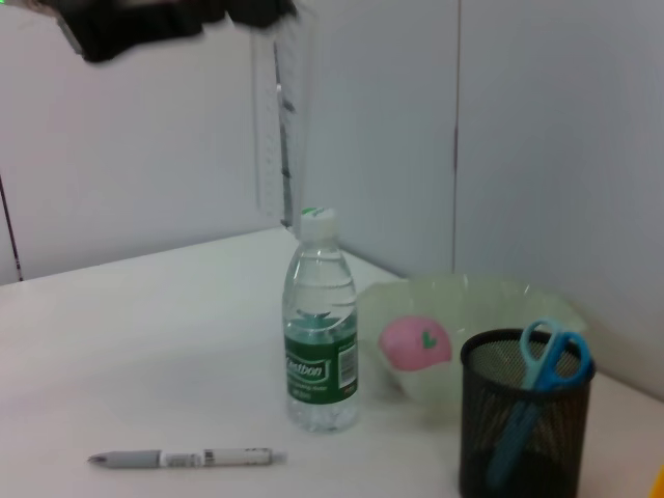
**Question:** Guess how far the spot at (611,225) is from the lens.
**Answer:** 55.1 centimetres

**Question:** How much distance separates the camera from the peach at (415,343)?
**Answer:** 54.5 centimetres

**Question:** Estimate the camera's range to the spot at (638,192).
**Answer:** 52.2 centimetres

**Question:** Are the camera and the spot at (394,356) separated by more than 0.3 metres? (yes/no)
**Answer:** Yes

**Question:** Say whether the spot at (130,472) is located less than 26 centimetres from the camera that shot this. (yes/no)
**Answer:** No

